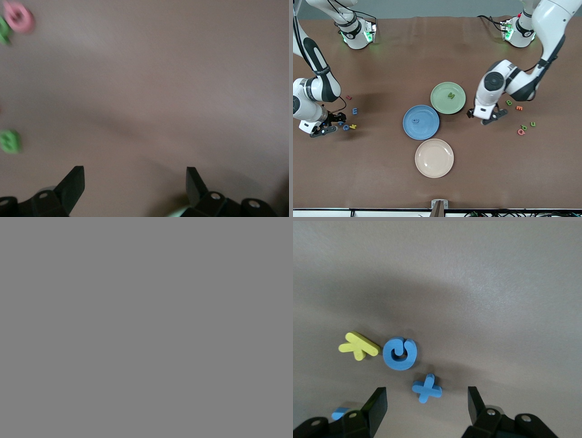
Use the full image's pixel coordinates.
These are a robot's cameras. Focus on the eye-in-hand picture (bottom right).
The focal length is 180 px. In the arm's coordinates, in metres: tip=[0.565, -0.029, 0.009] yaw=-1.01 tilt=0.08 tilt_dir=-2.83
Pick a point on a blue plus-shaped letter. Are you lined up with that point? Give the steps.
Blue plus-shaped letter: at (426, 387)
Spot straight below the gripper: (427, 389)
Gap right in the picture: about -0.001 m
Gap up in the picture: about 0.002 m
Picture right, in the arm's axes = (cos(yaw), sin(yaw)) = (cos(-1.01), sin(-1.01)) = (0.532, -0.847)
Picture up, in the arm's axes = (-sin(yaw), cos(yaw)) = (0.847, 0.532)
Move = gap right * picture right + gap up * picture up = -0.001 * (0.532, -0.847) + 0.002 * (0.847, 0.532) = (0.001, 0.002) m
New position = tip + move = (0.565, -0.029) + (0.001, 0.002) = (0.566, -0.027) m
Length of the move = sqrt(0.001^2 + 0.002^2) = 0.002 m
Lined up (within 0.02 m)? 0.002 < 0.02, so yes
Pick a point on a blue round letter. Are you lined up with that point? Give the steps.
Blue round letter: at (399, 353)
Spot straight below the gripper: (427, 389)
Gap right in the picture: about -0.026 m
Gap up in the picture: about 0.038 m
Picture right, in the arm's axes = (cos(yaw), sin(yaw)) = (cos(-1.01), sin(-1.01)) = (0.532, -0.847)
Picture up, in the arm's axes = (-sin(yaw), cos(yaw)) = (0.847, 0.532)
Move = gap right * picture right + gap up * picture up = -0.026 * (0.532, -0.847) + 0.038 * (0.847, 0.532) = (0.018, 0.042) m
New position = tip + move = (0.565, -0.029) + (0.018, 0.042) = (0.583, 0.013) m
Length of the move = sqrt(0.018^2 + 0.042^2) = 0.046 m
Lined up (within 0.02 m)? 0.046 >= 0.02, so no
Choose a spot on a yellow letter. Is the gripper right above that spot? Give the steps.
Yellow letter: at (359, 346)
Spot straight below the gripper: (427, 389)
Gap right in the picture: about -0.063 m
Gap up in the picture: about 0.044 m
Picture right, in the arm's axes = (cos(yaw), sin(yaw)) = (cos(-1.01), sin(-1.01)) = (0.532, -0.847)
Picture up, in the arm's axes = (-sin(yaw), cos(yaw)) = (0.847, 0.532)
Move = gap right * picture right + gap up * picture up = -0.063 * (0.532, -0.847) + 0.044 * (0.847, 0.532) = (0.004, 0.077) m
New position = tip + move = (0.565, -0.029) + (0.004, 0.077) = (0.569, 0.048) m
Length of the move = sqrt(0.004^2 + 0.077^2) = 0.077 m
Lined up (within 0.02 m)? 0.077 >= 0.02, so no
